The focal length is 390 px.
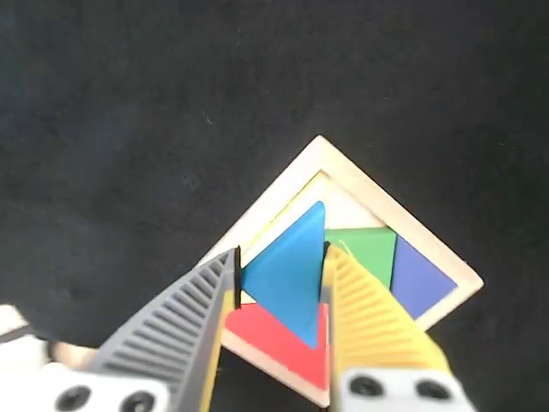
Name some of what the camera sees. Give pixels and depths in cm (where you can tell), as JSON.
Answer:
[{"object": "blue triangle", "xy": [290, 279]}, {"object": "red triangle", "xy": [280, 344], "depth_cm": 21.8}, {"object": "square wooden tray", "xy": [319, 148], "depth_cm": 17.8}]

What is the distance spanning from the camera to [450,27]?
6.42 inches

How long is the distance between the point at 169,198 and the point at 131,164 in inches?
0.92

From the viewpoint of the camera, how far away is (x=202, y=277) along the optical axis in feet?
0.368

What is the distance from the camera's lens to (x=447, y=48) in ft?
0.543

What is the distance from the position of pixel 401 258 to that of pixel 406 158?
2.03 inches

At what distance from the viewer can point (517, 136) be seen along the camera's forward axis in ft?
0.585

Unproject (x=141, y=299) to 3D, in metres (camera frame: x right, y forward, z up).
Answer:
(-0.067, 0.211, -0.053)

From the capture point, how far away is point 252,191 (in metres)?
0.188

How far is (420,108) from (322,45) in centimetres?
5.2

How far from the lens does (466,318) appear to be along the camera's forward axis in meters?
0.217

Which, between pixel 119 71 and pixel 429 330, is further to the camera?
pixel 429 330

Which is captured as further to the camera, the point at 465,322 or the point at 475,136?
the point at 465,322

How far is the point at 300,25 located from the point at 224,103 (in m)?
0.045

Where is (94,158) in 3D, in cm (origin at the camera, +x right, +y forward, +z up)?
(-7.8, 18.0, 2.0)

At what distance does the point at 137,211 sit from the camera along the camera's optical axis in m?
0.191

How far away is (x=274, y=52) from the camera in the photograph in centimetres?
16.5
